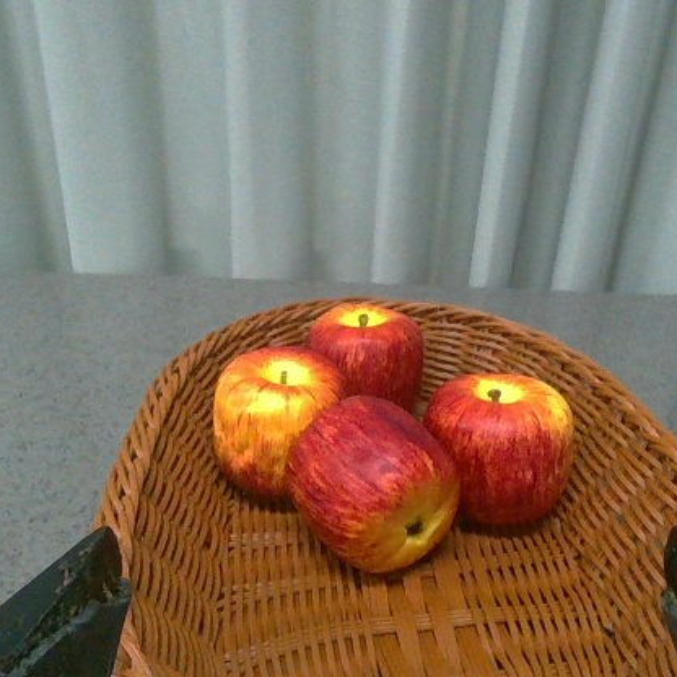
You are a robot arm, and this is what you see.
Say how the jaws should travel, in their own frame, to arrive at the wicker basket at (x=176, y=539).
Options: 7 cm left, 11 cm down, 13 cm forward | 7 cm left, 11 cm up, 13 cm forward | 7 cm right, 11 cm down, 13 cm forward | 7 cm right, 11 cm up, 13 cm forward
7 cm left, 11 cm down, 13 cm forward
